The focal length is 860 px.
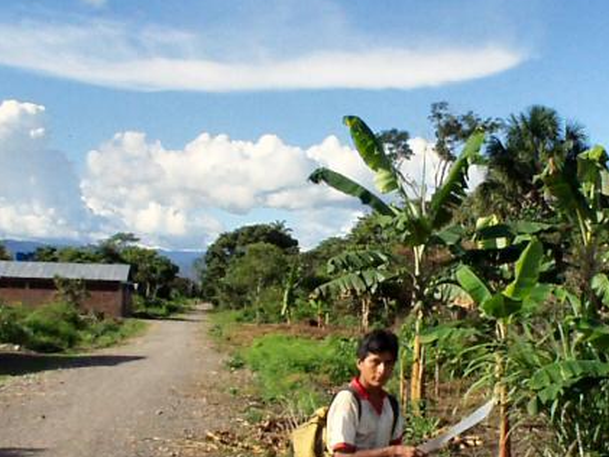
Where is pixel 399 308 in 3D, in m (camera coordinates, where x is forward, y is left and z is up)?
(24.29, -2.72, -2.29)

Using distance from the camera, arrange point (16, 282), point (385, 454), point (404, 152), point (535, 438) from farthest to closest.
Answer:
point (16, 282)
point (404, 152)
point (535, 438)
point (385, 454)

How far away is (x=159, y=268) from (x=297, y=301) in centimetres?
3195

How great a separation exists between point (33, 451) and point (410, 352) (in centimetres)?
540

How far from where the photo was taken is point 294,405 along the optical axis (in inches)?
486

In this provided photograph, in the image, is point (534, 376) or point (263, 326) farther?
point (263, 326)

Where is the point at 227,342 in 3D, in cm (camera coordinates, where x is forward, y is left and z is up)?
(2953, 258, -388)

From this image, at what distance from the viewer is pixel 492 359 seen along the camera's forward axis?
8.66 metres

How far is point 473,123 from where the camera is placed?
30.2 metres

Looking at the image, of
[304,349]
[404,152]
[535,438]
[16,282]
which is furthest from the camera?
[16,282]

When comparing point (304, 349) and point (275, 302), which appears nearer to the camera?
point (304, 349)

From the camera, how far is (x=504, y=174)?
24.3 meters

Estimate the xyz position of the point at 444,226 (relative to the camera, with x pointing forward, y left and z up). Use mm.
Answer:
(12103, -1987, 31)

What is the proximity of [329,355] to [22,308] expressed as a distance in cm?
1742

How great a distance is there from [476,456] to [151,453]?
3.85 meters

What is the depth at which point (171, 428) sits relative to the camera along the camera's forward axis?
1194 centimetres

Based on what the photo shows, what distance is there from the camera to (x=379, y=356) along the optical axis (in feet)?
13.6

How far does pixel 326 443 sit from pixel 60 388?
1291 centimetres

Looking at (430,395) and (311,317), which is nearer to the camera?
(430,395)

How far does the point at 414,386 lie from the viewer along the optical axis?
11.8 m

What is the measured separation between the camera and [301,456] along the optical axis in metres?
4.35

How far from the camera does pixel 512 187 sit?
24.3 m

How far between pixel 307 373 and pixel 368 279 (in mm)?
4329
